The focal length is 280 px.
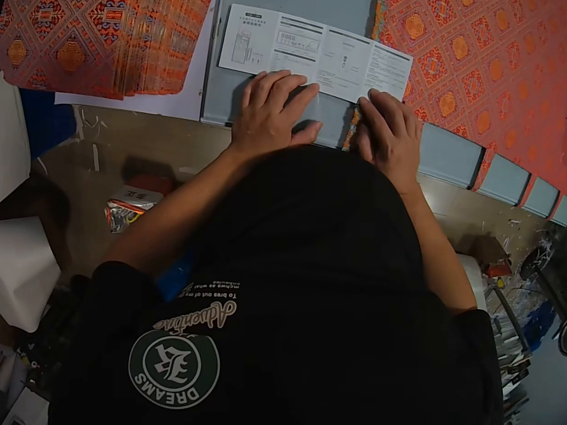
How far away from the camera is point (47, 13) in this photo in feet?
0.50

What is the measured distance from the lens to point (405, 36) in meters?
0.33

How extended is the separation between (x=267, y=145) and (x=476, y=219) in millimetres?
1720

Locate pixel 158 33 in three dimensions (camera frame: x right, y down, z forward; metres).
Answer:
(-0.132, -0.200, 0.242)

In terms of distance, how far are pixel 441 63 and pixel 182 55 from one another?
40.5cm

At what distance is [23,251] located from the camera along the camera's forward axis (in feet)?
3.31

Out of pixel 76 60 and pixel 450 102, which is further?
pixel 450 102

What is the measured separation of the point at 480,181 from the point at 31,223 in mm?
1956

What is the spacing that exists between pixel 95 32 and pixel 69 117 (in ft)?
4.99

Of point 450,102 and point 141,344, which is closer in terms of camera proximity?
point 141,344

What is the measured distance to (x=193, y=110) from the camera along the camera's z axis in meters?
0.40

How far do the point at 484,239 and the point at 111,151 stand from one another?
2465mm

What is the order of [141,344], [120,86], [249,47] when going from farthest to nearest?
[249,47]
[120,86]
[141,344]

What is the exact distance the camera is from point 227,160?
38.6 centimetres

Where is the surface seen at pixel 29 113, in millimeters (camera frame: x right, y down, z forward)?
(-1518, -578, 1086)

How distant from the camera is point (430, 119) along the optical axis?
0.39 meters

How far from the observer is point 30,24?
155mm

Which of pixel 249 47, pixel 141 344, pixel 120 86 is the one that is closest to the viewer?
pixel 141 344

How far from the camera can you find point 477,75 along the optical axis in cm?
35.2

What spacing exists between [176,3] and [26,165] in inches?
44.41

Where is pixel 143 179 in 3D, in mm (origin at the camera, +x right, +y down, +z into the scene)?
(-826, -187, 1500)

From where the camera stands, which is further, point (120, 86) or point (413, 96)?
point (413, 96)

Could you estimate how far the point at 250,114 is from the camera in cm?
36.4
